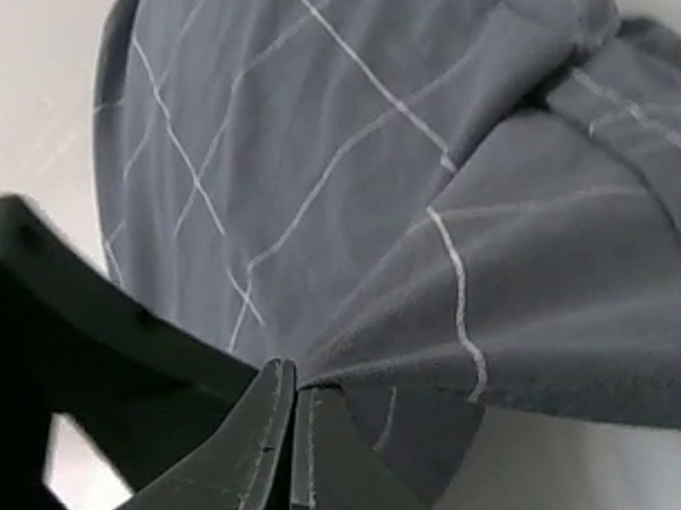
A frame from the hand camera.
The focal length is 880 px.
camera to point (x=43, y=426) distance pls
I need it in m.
0.189m
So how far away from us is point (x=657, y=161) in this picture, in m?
0.305m
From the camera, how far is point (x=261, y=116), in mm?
428mm
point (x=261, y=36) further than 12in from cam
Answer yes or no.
yes
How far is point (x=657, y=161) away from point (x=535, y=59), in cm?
6.4cm
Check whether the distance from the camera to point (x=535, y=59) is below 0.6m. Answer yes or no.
yes
